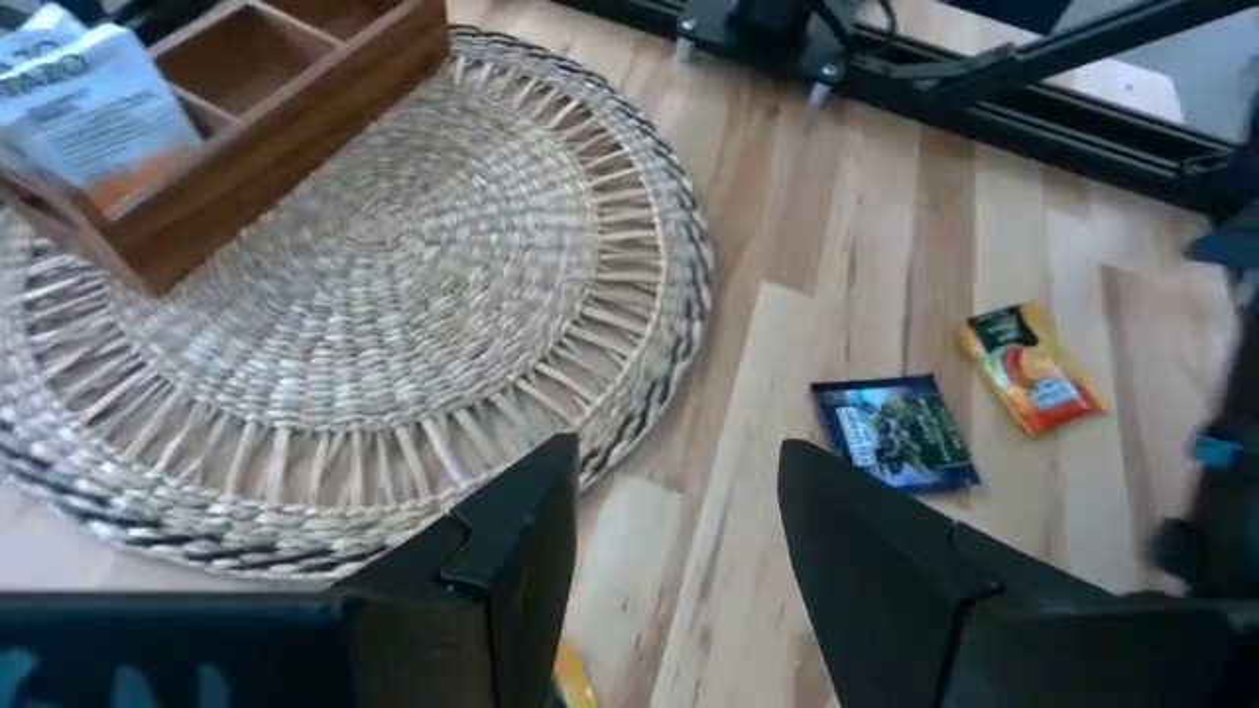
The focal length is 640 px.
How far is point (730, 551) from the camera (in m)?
0.29
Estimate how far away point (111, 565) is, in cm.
25.2
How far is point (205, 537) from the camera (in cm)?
25.8
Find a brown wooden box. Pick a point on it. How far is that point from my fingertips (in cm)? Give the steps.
Where the fingertips would meet: at (692, 471), depth ≈ 11.0 cm
Brown wooden box: at (339, 58), depth ≈ 34.8 cm
Forward = object depth − fingertip depth = 34.8 − 11.0 = 23.8 cm
Right of the fingertips ≈ -17.2 cm
Down from the fingertips ≈ -18.5 cm
Straight-line distance = √(forward² + right² + down²) = √(23.8² + (-17.2)² + (-18.5)²) = 34.7 cm
